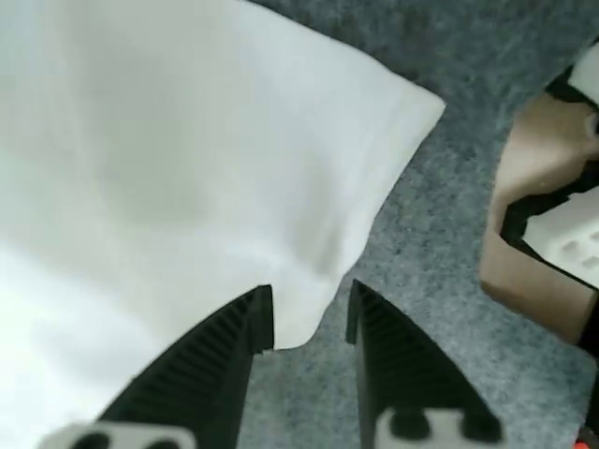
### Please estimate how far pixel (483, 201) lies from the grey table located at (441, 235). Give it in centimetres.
1.8 centimetres

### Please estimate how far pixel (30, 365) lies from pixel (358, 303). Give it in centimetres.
15.8 centimetres

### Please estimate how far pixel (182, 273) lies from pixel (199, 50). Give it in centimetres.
8.1 centimetres

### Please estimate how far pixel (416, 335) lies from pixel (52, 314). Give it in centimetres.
14.2 centimetres

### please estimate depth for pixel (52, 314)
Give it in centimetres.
17.0 centimetres

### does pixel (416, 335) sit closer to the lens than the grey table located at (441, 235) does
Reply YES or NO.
YES

